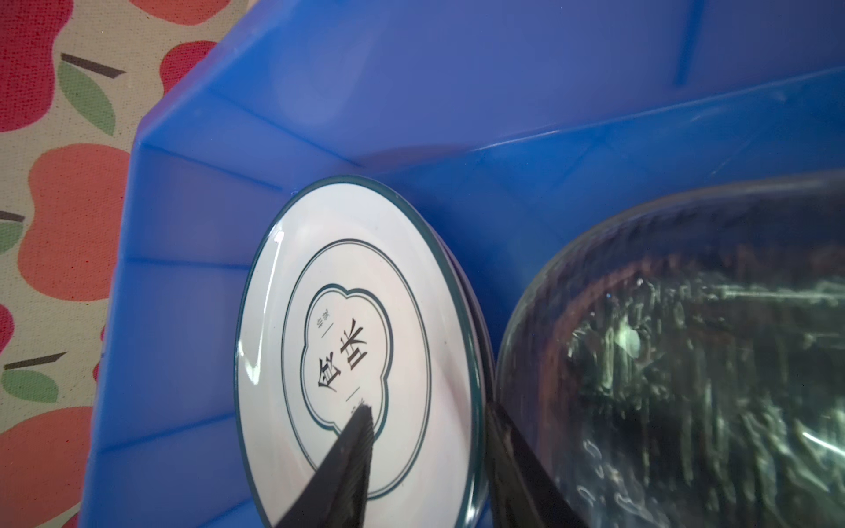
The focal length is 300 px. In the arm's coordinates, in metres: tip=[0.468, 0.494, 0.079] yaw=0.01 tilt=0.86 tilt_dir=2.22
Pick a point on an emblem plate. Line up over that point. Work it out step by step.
Emblem plate: at (348, 297)
Going straight down, the gripper lands at: (455, 403)
Gap right in the picture ~ -0.065 m
Gap up in the picture ~ 0.040 m
Picture right, in the arm's axes = (cos(yaw), sin(yaw)) = (cos(0.01), sin(0.01)) = (1.000, 0.010)
Picture up, in the arm's axes = (-sin(yaw), cos(yaw)) = (-0.010, 1.000)
Move = gap right * picture right + gap up * picture up = -0.065 * (1.000, 0.010) + 0.040 * (-0.010, 1.000) = (-0.065, 0.039) m
Goal = tip + move = (0.468, 0.494) + (-0.065, 0.039) = (0.403, 0.533) m
Length of the move = sqrt((-0.065)**2 + 0.039**2) = 0.076 m
Lined up before moving (within 0.02 m)? 0.076 >= 0.02, so no
